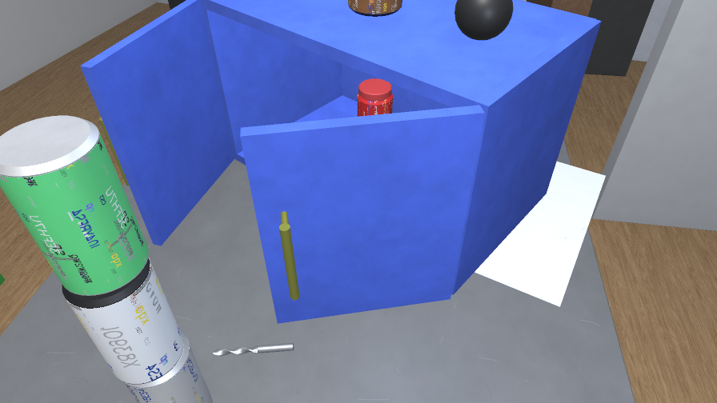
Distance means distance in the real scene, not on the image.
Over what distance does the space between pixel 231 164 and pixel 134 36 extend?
0.323m

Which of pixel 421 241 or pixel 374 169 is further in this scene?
pixel 421 241

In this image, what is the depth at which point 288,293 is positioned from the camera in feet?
1.975

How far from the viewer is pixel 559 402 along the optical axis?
0.560 meters

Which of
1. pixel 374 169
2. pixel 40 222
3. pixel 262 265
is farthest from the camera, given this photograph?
pixel 262 265

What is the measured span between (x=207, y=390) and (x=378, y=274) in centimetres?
23.2

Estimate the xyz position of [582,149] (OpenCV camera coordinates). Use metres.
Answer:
(1.103, -0.258, 2.424)

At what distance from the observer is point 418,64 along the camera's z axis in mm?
551

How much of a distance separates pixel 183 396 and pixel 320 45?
417 millimetres

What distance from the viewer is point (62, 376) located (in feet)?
1.934

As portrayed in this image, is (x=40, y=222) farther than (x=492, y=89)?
No

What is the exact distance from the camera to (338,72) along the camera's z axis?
3.328 ft

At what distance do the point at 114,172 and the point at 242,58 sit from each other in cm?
51.4

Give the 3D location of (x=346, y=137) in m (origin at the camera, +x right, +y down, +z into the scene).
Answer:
(-0.012, -0.061, 0.467)

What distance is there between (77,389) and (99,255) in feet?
1.070

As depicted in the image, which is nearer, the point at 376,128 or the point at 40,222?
the point at 40,222

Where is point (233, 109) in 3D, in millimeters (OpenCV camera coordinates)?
(-215, -159, 846)

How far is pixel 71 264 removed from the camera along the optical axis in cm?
34.6

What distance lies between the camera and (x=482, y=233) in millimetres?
652

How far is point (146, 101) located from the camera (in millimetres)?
651

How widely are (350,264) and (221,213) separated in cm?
30.9

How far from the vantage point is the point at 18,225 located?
6.719 ft

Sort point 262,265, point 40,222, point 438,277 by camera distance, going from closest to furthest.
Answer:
1. point 40,222
2. point 438,277
3. point 262,265
